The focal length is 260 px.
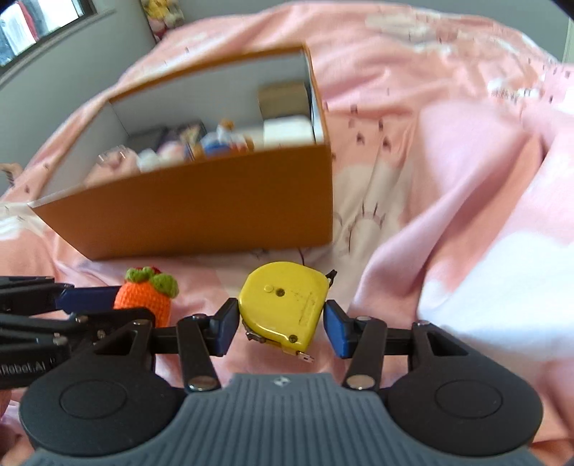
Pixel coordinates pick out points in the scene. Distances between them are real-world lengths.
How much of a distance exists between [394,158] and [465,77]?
36.5cm

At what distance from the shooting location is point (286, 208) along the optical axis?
0.674ft

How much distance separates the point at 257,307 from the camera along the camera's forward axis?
0.13 metres

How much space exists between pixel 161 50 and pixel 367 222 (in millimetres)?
947

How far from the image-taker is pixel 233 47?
42.8cm

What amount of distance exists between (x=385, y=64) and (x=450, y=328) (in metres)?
0.41

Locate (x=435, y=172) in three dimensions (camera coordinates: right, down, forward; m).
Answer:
(0.117, -0.053, 0.177)

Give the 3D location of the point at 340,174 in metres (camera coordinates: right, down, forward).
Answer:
(0.061, -0.071, 0.270)

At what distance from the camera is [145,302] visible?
5.89 inches

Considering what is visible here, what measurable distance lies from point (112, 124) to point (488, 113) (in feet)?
1.51

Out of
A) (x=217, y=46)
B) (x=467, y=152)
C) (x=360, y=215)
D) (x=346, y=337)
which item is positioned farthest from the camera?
(x=217, y=46)

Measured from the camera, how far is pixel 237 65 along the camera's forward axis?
11.52 inches

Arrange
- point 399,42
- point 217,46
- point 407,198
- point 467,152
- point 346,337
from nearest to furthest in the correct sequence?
point 346,337 < point 467,152 < point 407,198 < point 399,42 < point 217,46

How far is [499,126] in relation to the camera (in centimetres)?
13.8

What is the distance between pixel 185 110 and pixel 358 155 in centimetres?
26.1

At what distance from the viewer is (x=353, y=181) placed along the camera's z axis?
0.852ft

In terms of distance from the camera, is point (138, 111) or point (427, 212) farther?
point (138, 111)

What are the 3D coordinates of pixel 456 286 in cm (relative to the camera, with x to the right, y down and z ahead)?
(10.5, 2.7, 13.6)

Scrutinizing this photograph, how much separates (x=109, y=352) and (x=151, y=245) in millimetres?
202

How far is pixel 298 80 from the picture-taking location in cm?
31.2

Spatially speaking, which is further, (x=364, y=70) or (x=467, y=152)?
(x=364, y=70)

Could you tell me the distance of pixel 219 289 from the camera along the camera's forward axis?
23.7 cm

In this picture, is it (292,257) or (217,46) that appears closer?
(292,257)
